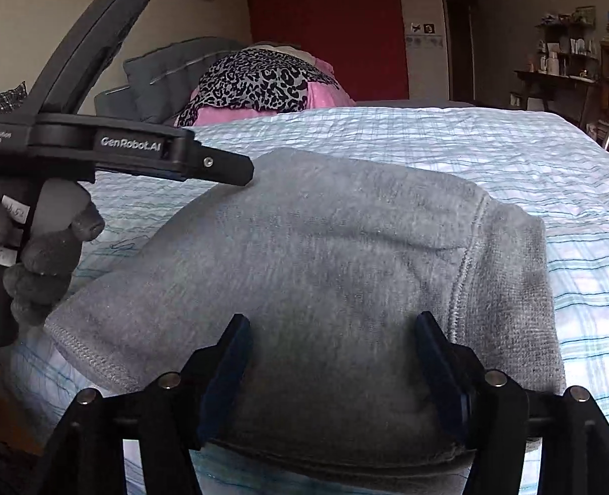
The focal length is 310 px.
(1) How much farther from the viewer is the grey sweatpants at (313, 274) than the surface at (546, 443)? Answer in cm. Return JSON.
Solution: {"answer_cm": 9.0}
(2) How much farther from the viewer is the surface at (479, 327) than the surface at (457, 454)? Answer in cm. Return JSON.
Solution: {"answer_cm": 2.6}
(3) How much farther from the viewer is the surface at (171, 2) than the surface at (400, 377)? Answer in cm. Return JSON.
Solution: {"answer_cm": 150.5}
(4) How much farther from the viewer is the surface at (90, 200) than the surface at (277, 404)? Answer in cm. Return JSON.
Solution: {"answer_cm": 4.8}
(5) Distance, the grey sweatpants at (313, 274) to the surface at (479, 327)? Answer in cm. Return JSON.
Solution: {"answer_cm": 7.5}
(6) The surface at (546, 443) and the surface at (171, 2): distance? Answer in cm. Return JSON.
Solution: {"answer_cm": 268.7}
